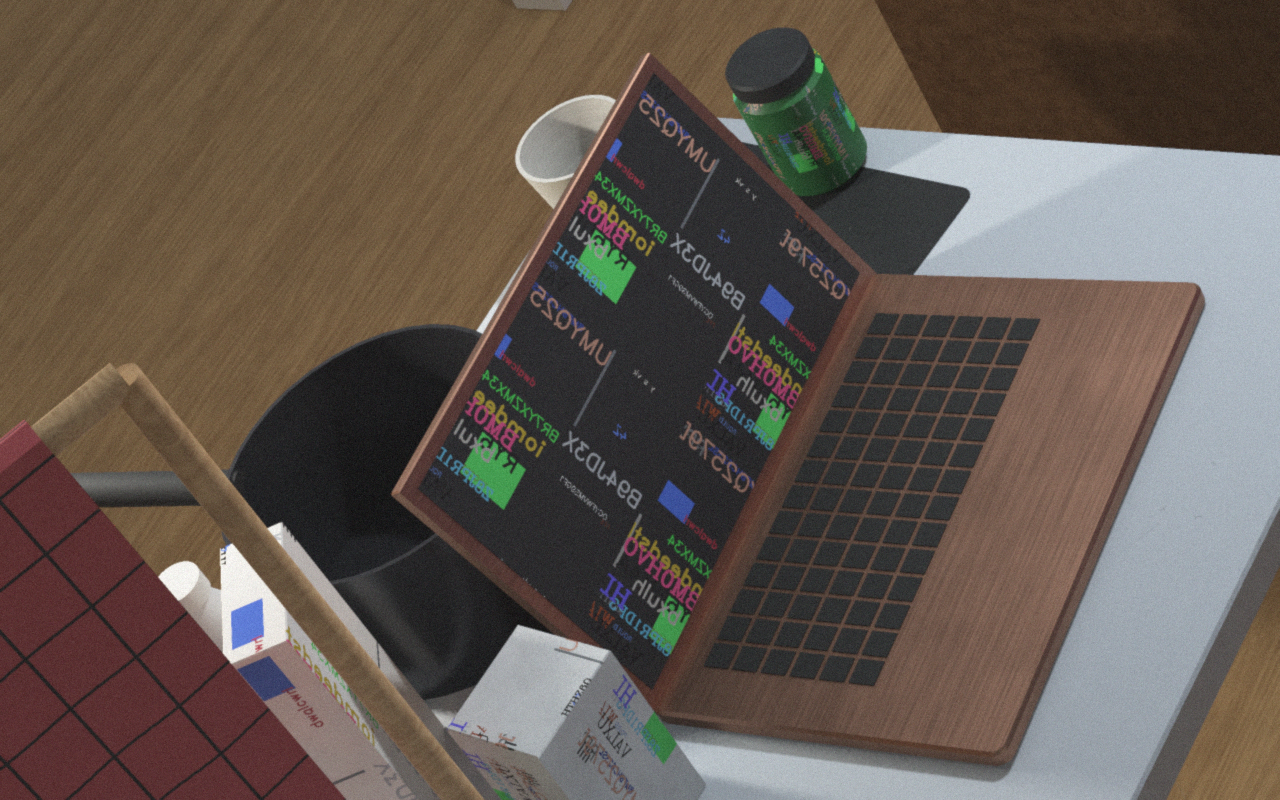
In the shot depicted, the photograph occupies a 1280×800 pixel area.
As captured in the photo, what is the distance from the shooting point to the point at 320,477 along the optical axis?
1.958 m

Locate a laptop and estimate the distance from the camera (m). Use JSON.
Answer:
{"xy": [790, 450], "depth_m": 1.851}

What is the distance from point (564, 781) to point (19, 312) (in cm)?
237.4

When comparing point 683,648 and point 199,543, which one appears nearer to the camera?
point 683,648

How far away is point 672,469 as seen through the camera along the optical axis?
179.6cm

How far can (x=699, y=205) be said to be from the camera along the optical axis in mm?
1846

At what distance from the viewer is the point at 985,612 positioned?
1701mm

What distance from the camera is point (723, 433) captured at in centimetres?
182.5

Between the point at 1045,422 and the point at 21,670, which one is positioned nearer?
the point at 21,670

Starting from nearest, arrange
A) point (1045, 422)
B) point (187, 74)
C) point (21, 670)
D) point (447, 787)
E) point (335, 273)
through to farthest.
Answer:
point (21, 670)
point (447, 787)
point (1045, 422)
point (335, 273)
point (187, 74)

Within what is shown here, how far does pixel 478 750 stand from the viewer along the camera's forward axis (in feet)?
5.433

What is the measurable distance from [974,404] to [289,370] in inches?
72.57

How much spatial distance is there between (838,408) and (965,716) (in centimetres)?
26.1

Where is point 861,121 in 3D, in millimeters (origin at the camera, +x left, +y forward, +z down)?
(-239, 3412, -301)

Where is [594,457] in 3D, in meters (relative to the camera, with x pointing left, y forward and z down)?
(0.025, 1.763, 0.032)

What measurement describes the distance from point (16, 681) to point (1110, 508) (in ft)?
2.016

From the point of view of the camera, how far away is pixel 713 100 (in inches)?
139.79

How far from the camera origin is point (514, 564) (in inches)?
67.55
